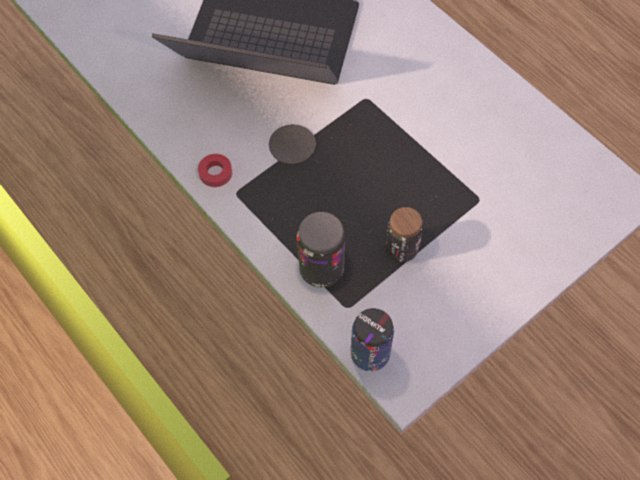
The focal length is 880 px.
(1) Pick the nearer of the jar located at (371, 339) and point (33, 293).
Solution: jar located at (371, 339)
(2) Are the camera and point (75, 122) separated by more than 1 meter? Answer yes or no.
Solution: yes
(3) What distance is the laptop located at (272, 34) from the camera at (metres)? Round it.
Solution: 1.9
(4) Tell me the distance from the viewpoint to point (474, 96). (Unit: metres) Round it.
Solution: 1.8
